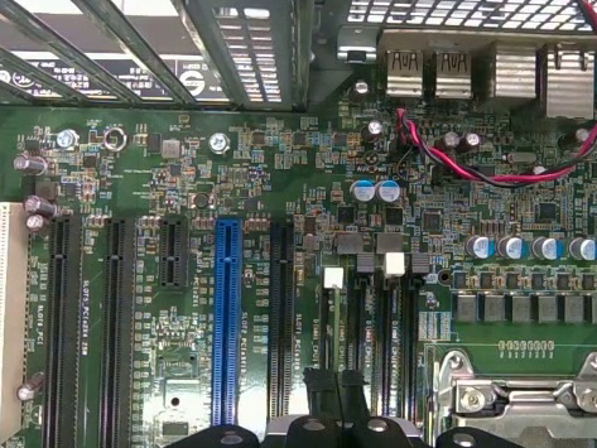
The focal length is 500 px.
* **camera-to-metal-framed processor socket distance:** 19.0 centimeters
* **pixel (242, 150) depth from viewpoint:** 19.4 centimeters
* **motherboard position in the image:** (160, 164)
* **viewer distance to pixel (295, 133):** 19.4 centimeters
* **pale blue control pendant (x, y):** no pale blue control pendant visible
